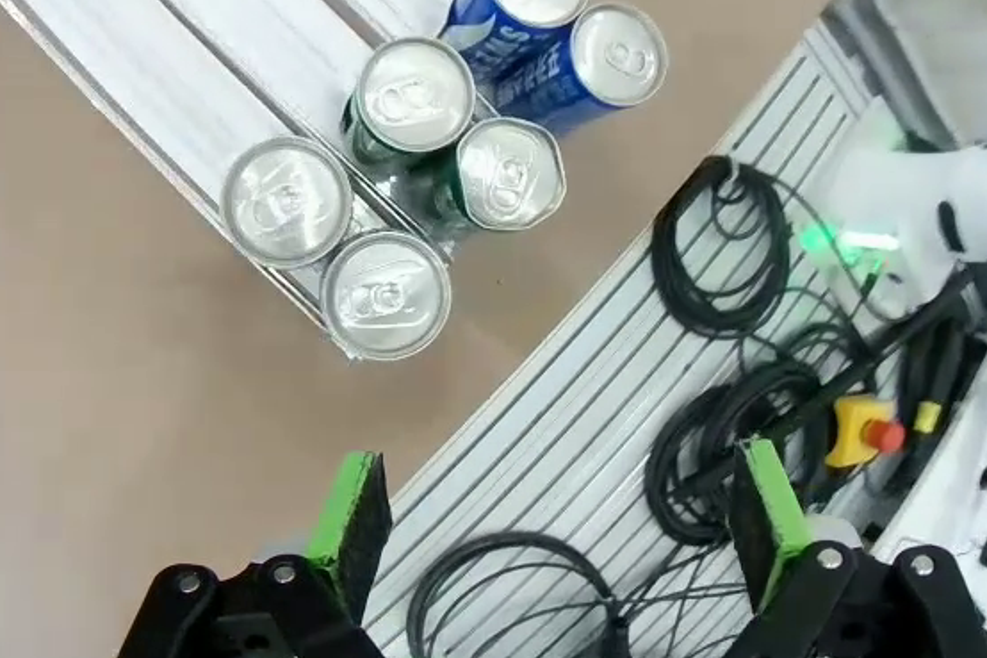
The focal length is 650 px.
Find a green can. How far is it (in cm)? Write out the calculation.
Pixel: (408, 109)
Opposite edges: (348, 102), (474, 102)
Span in the image = 474 - 348 = 126 px
Physical span: about 5.4 cm
Depth = focal length * physical span / span in the image = 650 * 5.4 / 126 = 27.9 cm
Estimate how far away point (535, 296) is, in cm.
43.4
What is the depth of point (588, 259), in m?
0.440
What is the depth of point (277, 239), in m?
0.253
